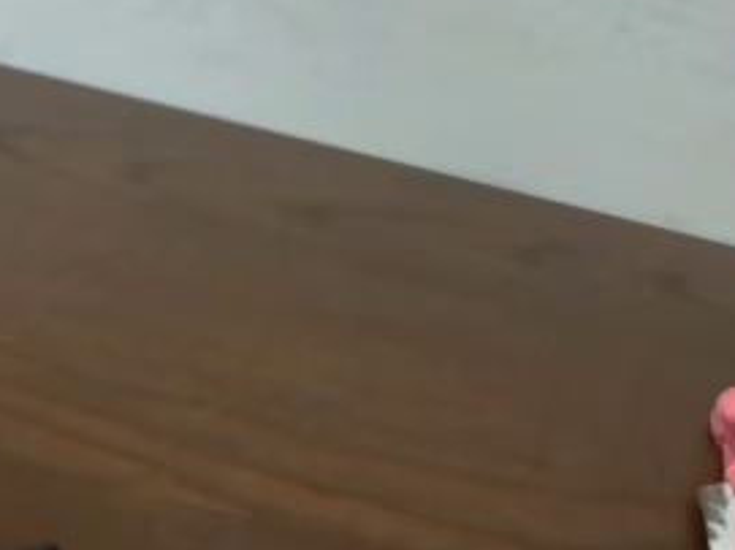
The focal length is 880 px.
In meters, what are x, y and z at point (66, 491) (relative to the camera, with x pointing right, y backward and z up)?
(-0.104, -0.327, -0.077)

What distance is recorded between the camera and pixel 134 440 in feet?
1.164

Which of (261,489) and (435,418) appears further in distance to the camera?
(435,418)

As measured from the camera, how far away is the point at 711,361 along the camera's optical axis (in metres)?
0.461

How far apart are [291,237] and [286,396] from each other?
0.466 feet

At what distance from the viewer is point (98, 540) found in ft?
1.016

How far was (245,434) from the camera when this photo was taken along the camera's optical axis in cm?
36.4

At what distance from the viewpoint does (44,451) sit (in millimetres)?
343

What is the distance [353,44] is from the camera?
598 mm

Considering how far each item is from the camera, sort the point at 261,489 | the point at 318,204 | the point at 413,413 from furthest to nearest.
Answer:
1. the point at 318,204
2. the point at 413,413
3. the point at 261,489

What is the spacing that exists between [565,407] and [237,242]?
0.666 feet

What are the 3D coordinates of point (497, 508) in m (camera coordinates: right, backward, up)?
(0.052, -0.344, -0.093)

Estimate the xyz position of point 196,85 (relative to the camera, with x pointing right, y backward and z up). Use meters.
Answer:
(-0.114, -0.636, 0.131)

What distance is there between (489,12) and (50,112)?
0.948ft

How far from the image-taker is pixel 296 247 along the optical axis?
50.2cm

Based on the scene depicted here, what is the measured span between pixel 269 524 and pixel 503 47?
0.367 m

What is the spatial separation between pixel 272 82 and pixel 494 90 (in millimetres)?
153

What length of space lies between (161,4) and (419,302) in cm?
29.1

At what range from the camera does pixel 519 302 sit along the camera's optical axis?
487mm

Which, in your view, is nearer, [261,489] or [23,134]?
[261,489]

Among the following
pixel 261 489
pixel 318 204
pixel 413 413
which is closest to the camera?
pixel 261 489

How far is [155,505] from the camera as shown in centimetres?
32.7

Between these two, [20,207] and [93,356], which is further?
[20,207]
